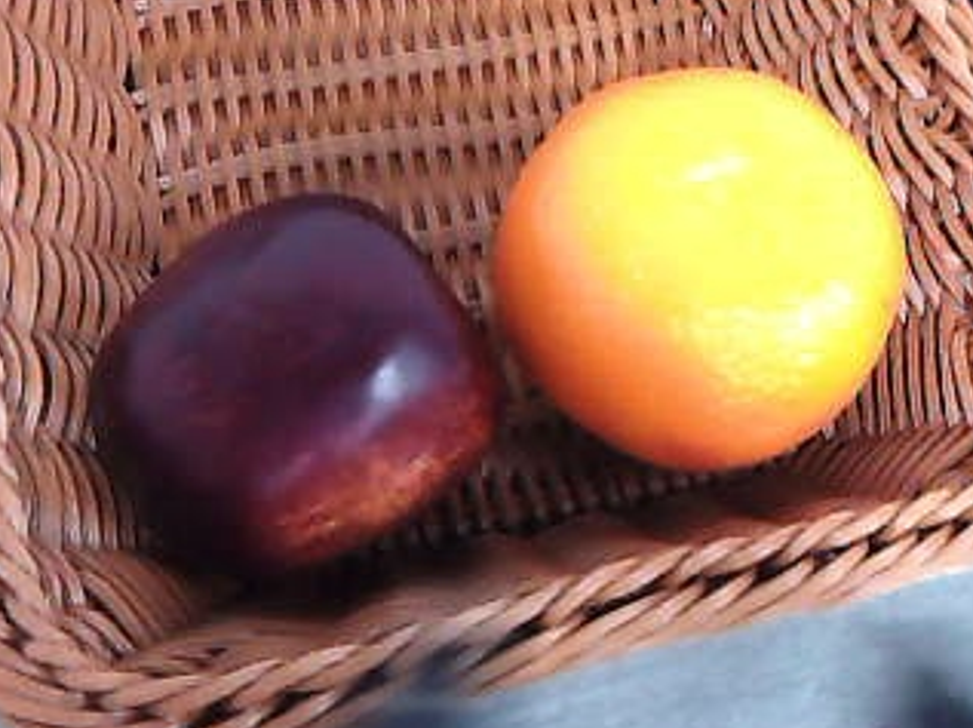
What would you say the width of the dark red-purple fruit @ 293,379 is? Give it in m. 0.060 m or so.
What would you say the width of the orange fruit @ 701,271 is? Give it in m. 0.074 m or so.
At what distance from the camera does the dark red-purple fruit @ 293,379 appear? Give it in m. 0.219 m, roughly.
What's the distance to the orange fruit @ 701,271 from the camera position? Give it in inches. About 9.4 in from the camera.
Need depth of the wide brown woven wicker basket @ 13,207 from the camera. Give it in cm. The depth is 23.8 cm.
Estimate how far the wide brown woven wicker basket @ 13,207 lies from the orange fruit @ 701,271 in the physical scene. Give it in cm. Around 11.7 cm, point to point.
